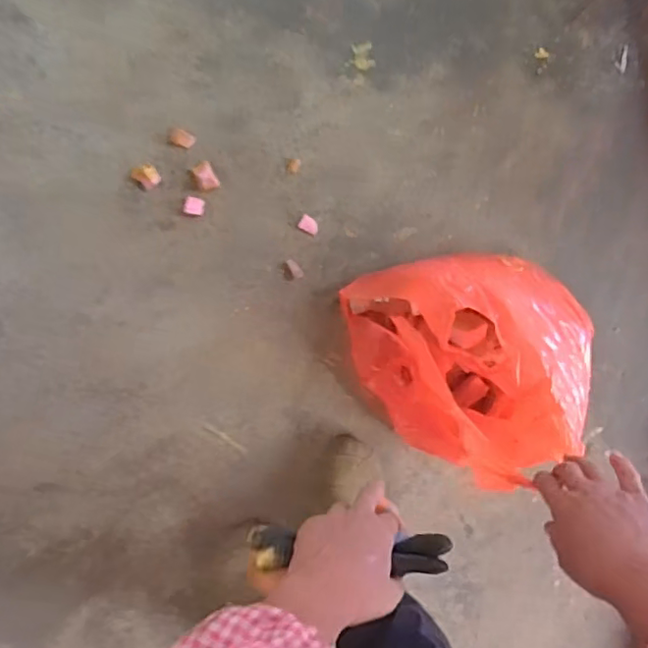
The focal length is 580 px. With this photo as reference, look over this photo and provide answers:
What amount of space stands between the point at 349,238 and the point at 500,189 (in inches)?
8.90

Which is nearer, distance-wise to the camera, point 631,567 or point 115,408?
point 631,567

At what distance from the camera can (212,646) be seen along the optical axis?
1.193 ft

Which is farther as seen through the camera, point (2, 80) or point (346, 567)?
point (2, 80)

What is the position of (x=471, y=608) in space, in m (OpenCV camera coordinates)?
(0.242, 0.465, 0.951)

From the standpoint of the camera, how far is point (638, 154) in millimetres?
843

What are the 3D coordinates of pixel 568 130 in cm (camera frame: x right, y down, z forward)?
(35.1, -27.8, 83.1)

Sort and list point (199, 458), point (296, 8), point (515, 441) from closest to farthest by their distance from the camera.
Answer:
point (515, 441) < point (296, 8) < point (199, 458)

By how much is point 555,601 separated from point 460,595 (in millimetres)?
179

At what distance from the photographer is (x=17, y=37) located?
740 millimetres

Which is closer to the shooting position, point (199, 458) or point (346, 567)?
point (346, 567)

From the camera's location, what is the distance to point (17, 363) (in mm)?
804

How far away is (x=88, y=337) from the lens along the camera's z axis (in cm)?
81.8

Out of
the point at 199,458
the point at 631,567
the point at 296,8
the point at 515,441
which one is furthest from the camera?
the point at 199,458

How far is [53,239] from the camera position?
79.1 centimetres

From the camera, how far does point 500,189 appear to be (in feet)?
2.72

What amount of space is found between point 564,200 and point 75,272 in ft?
2.31

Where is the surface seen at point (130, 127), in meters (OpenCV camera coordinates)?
(-0.261, -0.265, 0.781)

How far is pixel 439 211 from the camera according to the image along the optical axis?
2.712ft

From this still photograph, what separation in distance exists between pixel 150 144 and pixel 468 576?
2.708ft

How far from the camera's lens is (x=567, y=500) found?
1.658 ft

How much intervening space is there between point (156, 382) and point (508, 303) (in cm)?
50.1

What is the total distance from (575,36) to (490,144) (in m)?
0.19
